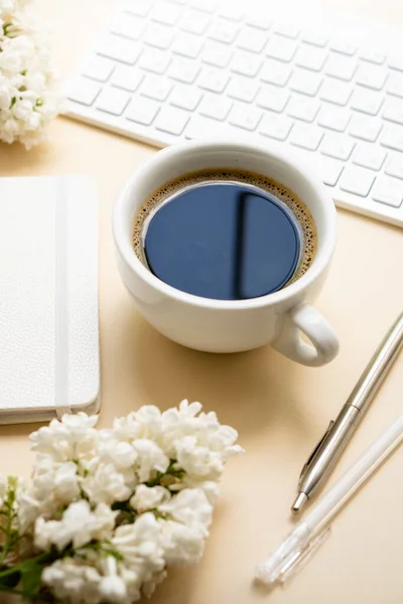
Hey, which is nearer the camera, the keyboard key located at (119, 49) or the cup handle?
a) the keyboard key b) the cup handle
b
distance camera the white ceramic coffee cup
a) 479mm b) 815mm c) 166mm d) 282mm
a
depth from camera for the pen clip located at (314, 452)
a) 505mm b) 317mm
a
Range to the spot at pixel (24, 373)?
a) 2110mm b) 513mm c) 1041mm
b
